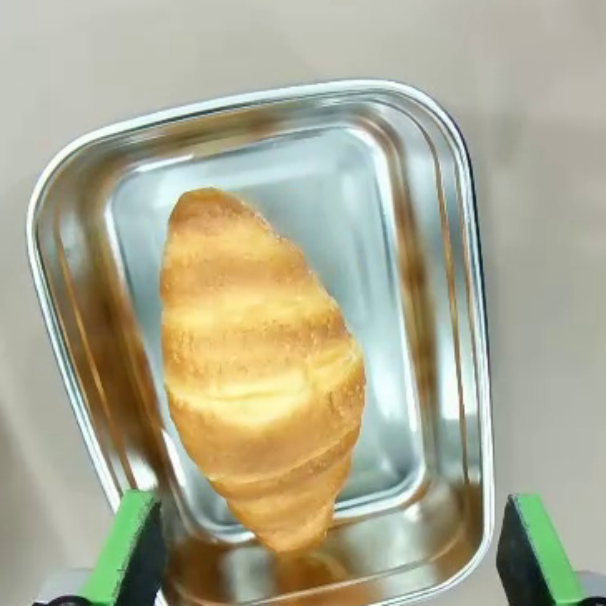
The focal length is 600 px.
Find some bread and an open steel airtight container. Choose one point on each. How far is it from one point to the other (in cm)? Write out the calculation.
Bread: pixel (260, 362), depth ≈ 18.5 cm
Open steel airtight container: pixel (463, 308), depth ≈ 18.7 cm
Difference across the image ≈ 6.6 cm
Depth difference = 18.7 − 18.5 = 0.2 cm
Distance = √(difference across the image² + depth difference²) = √(6.6² + 0.2²) = 6.6 cm
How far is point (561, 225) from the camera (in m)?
0.24
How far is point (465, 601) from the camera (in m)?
0.30
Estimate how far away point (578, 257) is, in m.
0.24
